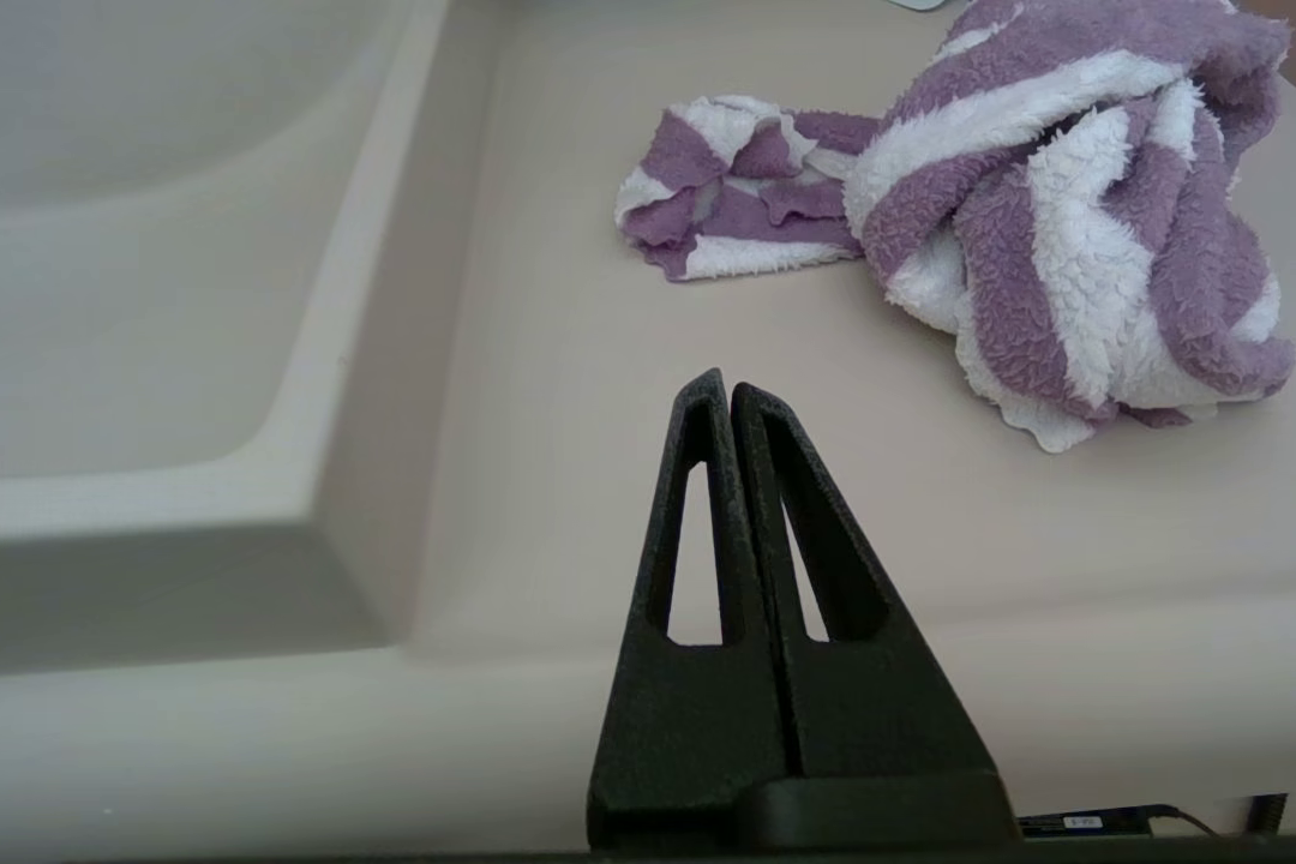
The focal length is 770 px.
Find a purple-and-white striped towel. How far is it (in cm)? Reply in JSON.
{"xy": [1025, 196], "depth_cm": 20.4}
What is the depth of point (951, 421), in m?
0.238
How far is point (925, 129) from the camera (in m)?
0.229
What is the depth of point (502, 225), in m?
0.311
